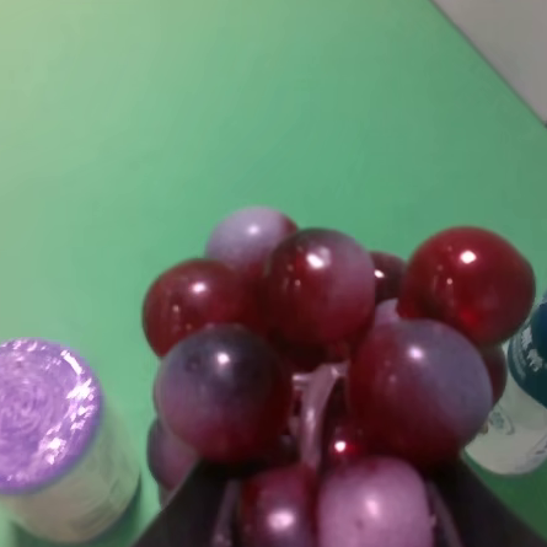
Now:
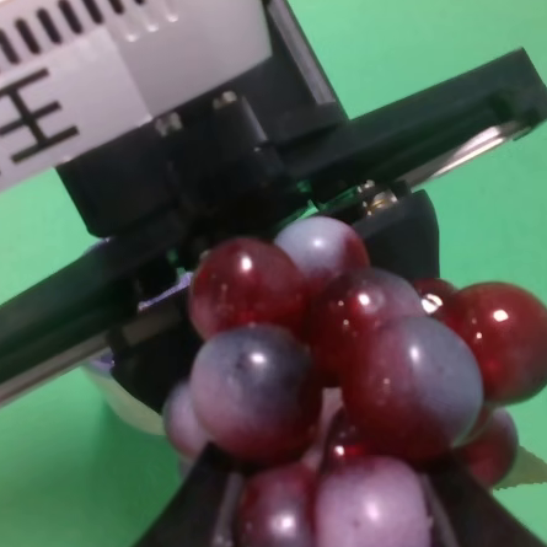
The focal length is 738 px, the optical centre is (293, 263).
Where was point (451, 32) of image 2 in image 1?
[321, 106]
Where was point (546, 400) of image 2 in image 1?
hidden
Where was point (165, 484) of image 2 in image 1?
out of view
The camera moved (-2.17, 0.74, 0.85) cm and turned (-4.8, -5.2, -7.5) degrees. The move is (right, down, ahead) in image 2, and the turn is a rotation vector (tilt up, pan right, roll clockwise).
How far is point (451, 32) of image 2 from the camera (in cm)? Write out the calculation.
In image 1: (321, 106)
Lens distortion: small
With the camera's turn undone = (321, 106) rotated by (4.8, 5.2, 7.5) degrees = (415, 48)
Parallax in x = 415 - 451 = -36 px
Pixels from centre = 415 - 293 = 122 px
Depth = (focal length · move right - pixels from centre · move ahead) / parallax = (738 · (-2.17) - 122 · 0.85) / (-36) = (-1601.46 - 103.7) / (-36) = -1705.16 / (-36) = 47.4 cm
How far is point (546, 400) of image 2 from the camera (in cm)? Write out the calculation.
In image 1: hidden, so can't triangulate
Depth by eye ≈ 38.9 cm
